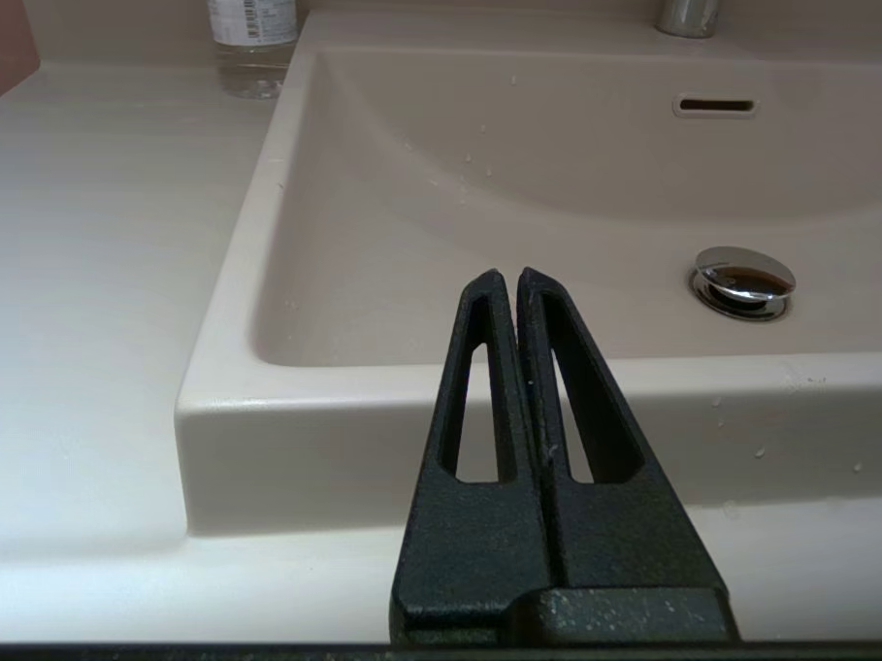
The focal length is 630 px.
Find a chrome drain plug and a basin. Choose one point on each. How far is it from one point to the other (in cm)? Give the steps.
Chrome drain plug: at (740, 280), depth ≈ 44.3 cm
Basin: at (495, 140), depth ≈ 48.1 cm
Gap in the image plane ≈ 20.2 cm
Depth gap = 48.1 - 44.3 = 3.8 cm
Straight-line distance = √(gap in the image plane² + depth gap²) = √(20.2² + 3.8²) = 20.6 cm
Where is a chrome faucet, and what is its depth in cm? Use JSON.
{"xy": [689, 18], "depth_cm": 51.4}
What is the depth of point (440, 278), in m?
0.39
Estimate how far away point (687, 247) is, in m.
0.50
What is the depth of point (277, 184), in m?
0.27
